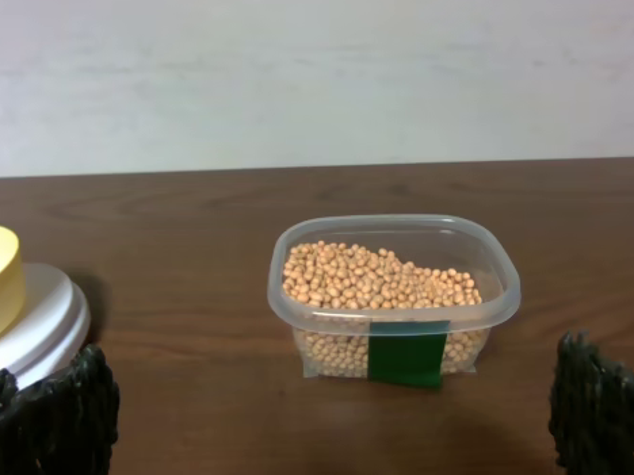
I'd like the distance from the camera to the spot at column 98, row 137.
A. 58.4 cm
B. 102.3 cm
A. 58.4 cm
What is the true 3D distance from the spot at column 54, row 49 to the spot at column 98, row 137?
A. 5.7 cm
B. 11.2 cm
B. 11.2 cm
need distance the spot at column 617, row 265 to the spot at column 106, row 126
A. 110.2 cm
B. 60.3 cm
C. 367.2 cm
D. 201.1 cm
B. 60.3 cm
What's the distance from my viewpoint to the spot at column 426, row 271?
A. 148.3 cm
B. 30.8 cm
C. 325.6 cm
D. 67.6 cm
B. 30.8 cm
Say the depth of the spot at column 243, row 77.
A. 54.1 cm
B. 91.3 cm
A. 54.1 cm
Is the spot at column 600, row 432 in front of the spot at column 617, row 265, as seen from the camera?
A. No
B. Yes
B. Yes
